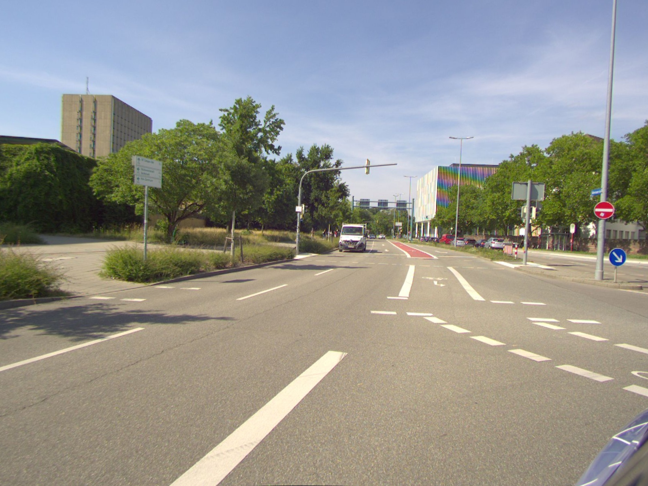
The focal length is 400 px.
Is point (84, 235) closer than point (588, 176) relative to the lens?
Yes

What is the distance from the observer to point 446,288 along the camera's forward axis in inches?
467

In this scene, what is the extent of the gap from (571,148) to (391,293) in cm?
6663

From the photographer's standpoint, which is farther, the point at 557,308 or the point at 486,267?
the point at 486,267

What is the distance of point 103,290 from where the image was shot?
919 cm

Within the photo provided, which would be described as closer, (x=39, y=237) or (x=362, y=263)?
(x=362, y=263)

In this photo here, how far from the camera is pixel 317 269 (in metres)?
16.9

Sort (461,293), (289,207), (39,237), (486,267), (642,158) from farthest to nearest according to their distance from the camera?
1. (642,158)
2. (289,207)
3. (39,237)
4. (486,267)
5. (461,293)

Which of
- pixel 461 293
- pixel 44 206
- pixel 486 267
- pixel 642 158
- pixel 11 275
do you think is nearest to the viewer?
pixel 11 275

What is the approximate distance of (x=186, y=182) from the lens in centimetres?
2314

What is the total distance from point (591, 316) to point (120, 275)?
36.7 ft

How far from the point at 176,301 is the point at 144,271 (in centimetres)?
327

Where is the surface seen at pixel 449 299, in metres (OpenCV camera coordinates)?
(2.96, 1.28, 9.72)

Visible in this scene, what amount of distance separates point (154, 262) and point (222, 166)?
567 cm

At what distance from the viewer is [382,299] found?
9.41 m

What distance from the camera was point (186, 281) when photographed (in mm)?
11490

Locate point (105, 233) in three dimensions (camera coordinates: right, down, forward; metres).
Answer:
(-15.49, -0.68, 27.72)

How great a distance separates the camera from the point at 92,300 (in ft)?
26.0

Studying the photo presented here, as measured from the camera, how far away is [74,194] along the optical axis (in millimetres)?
27426

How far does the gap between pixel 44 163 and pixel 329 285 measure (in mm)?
24753

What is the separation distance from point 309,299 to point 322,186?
71.4 metres

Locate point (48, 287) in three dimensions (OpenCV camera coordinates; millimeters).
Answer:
(-5753, 904, 8117)

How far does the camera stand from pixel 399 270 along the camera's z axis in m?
17.1
